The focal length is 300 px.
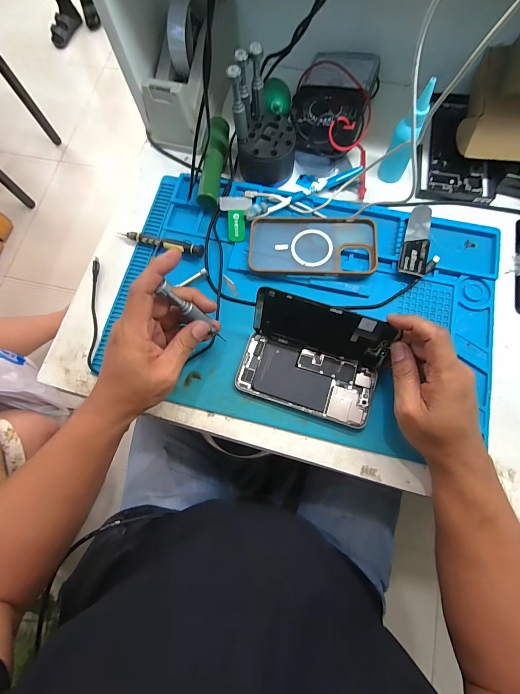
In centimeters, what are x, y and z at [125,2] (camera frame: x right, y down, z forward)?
(-17.0, -43.5, 38.2)

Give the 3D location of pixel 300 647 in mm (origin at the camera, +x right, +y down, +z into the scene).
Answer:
(32, 235, 237)

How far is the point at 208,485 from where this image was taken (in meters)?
0.530

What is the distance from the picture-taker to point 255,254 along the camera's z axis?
400 millimetres

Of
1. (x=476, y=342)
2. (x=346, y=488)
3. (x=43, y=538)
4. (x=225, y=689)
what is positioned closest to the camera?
(x=225, y=689)

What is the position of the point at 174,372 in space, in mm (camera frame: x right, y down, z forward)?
(-85, 25, 301)

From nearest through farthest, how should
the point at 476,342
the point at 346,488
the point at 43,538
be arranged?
the point at 43,538, the point at 476,342, the point at 346,488

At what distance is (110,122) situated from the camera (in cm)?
154.8

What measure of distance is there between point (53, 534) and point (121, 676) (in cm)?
16.2

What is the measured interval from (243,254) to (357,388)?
0.741ft

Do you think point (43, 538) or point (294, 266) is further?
point (294, 266)

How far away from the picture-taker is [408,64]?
44.5 cm

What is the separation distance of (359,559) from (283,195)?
55.1cm

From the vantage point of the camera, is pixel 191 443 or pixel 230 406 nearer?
pixel 230 406

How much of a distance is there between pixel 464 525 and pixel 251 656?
0.216 meters

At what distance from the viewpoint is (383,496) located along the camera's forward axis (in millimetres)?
502

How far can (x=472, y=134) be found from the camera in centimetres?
39.6

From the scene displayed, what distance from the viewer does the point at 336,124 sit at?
1.330 ft

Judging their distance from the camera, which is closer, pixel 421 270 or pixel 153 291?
pixel 153 291

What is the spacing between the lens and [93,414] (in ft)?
0.946

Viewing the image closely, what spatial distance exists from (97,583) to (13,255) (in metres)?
1.460

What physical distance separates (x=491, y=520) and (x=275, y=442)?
0.214m

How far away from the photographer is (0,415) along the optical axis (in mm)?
685
